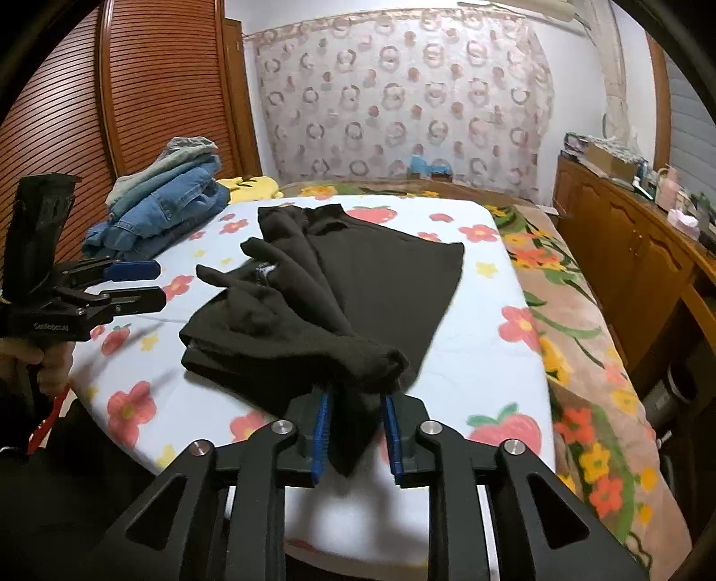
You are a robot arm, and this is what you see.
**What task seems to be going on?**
Folding or handling clothes

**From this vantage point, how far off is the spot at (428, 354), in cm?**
19.7

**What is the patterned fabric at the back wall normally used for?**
Covering a window

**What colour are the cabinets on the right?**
The cabinets on the right are brown.

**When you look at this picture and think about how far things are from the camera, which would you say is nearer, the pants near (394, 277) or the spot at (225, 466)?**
spot at (225, 466)

